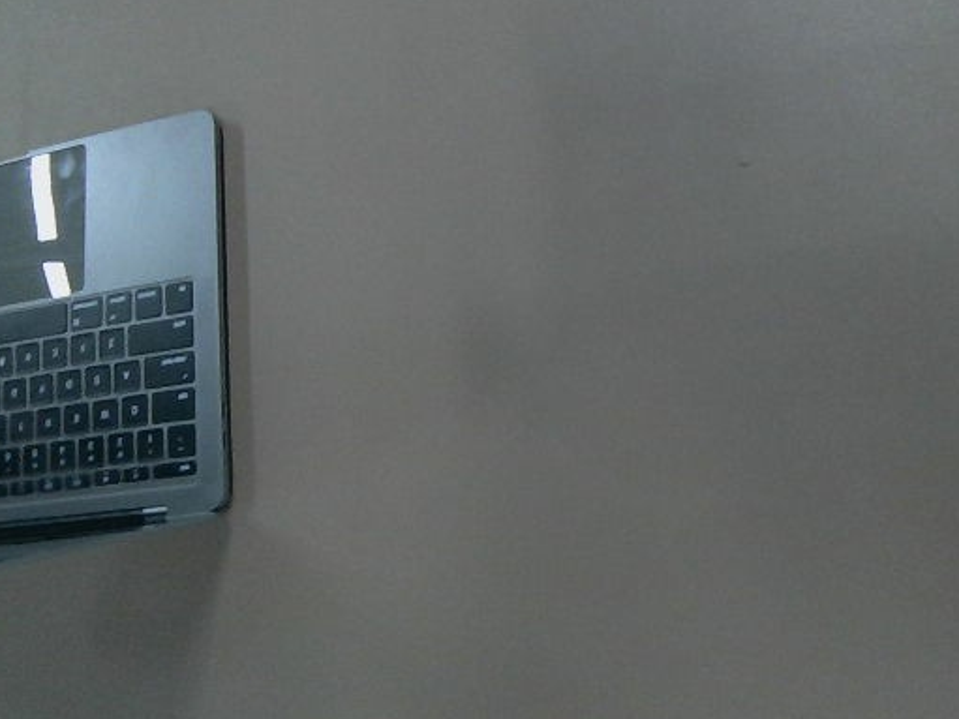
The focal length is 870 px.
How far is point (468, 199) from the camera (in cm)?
41.6
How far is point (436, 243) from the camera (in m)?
0.42
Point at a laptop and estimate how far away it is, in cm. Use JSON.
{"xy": [100, 226], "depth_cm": 47.1}
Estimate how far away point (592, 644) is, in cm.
36.8
